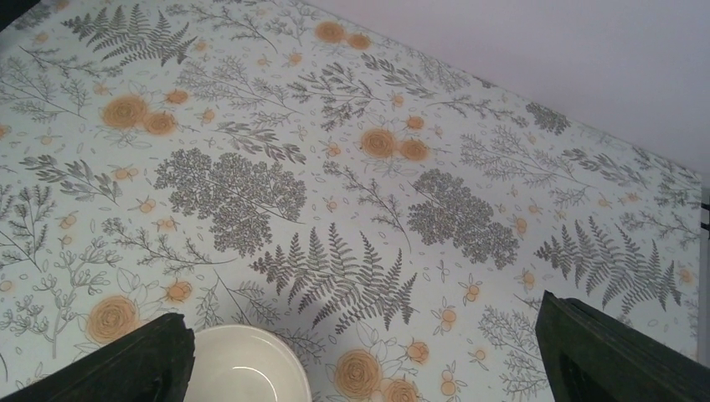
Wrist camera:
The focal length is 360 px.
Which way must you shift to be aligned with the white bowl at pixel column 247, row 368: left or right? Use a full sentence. To center on the white bowl at pixel column 247, row 368, the arm must translate left.
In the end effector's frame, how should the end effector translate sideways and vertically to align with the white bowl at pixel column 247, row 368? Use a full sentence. To line the gripper up with the white bowl at pixel column 247, row 368 in its own frame, it should move 9.7cm left and 18.2cm down.
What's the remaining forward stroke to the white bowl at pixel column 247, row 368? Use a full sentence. The gripper's remaining advance to be level with the white bowl at pixel column 247, row 368 is 13.7cm.
